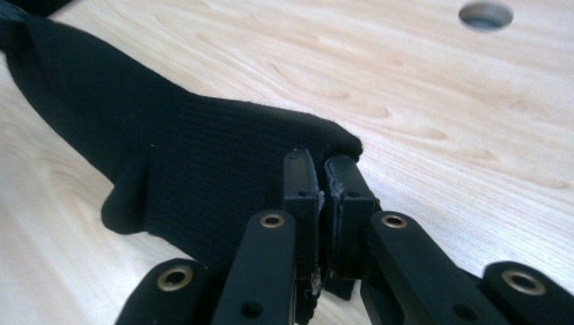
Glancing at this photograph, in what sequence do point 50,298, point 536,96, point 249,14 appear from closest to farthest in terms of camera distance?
point 50,298 → point 536,96 → point 249,14

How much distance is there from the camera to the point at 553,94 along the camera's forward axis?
0.244 metres

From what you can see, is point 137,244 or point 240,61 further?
point 240,61

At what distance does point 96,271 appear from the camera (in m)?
0.229

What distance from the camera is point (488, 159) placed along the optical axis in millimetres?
224

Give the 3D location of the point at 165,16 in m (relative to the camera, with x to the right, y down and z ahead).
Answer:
(-0.166, -0.200, 0.403)

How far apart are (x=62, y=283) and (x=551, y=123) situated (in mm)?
404

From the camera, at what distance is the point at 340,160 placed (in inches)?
3.80

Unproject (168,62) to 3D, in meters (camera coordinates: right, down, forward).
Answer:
(-0.140, -0.118, 0.349)

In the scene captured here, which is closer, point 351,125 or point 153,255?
point 153,255

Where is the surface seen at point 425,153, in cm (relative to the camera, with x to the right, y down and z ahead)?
(11.2, -0.7, 23.5)

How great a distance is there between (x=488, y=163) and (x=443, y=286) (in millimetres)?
213

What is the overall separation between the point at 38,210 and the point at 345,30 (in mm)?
356

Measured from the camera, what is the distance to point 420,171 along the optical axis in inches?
9.00

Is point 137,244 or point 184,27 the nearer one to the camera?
point 137,244

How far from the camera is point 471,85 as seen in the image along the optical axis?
26.1 cm

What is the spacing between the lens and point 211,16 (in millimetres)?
385

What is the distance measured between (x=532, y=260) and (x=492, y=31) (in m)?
0.224

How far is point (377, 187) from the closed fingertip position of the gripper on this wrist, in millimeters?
131

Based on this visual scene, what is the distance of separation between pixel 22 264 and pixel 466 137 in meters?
0.380

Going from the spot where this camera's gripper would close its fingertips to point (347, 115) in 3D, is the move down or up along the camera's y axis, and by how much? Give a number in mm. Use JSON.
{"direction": "up", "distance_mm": 49}

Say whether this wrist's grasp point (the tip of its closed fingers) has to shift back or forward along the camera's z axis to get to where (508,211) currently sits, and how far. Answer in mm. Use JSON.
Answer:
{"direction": "forward", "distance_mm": 90}

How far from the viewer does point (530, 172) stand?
214mm

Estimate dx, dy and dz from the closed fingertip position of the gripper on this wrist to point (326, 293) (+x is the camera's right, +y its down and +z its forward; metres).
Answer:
(0.018, 0.081, 0.083)

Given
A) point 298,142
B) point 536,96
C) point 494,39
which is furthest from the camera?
point 494,39

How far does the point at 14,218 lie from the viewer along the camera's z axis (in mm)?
269

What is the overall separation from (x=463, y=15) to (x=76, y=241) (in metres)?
0.432
